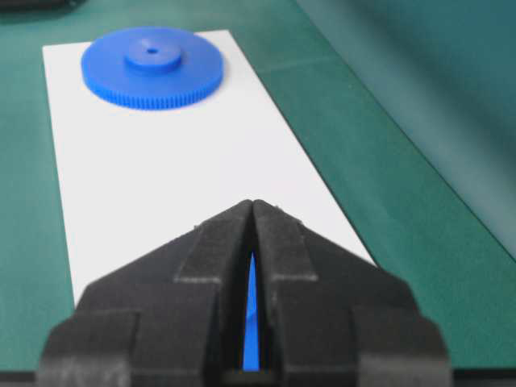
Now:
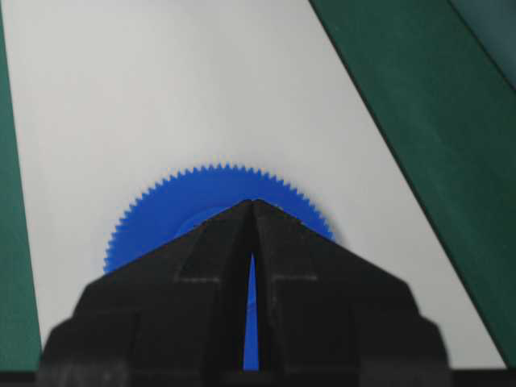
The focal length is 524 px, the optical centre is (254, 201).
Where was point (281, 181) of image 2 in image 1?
hidden
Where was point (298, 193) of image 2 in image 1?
hidden
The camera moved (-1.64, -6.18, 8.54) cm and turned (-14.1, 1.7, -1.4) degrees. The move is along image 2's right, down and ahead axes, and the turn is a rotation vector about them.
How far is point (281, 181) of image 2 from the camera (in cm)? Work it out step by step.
In image 1: hidden, so can't triangulate
Estimated depth ≈ 32.3 cm
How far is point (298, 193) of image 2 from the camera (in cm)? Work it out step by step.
In image 1: hidden, so can't triangulate
Estimated depth ≈ 32.8 cm
